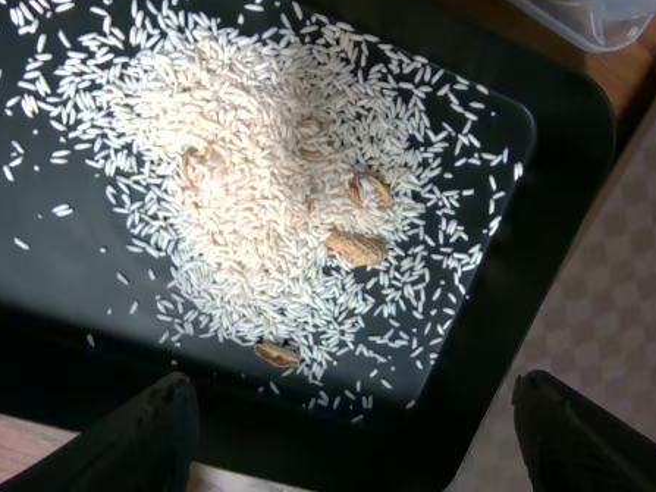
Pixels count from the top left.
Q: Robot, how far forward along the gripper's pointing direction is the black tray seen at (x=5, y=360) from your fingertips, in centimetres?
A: 7.2 cm.
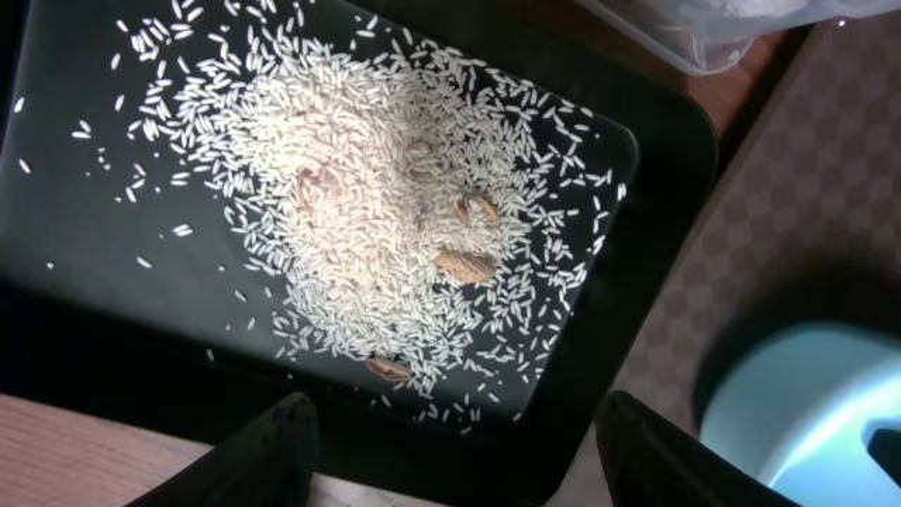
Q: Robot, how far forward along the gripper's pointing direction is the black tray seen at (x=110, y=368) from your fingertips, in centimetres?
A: 7.3 cm.
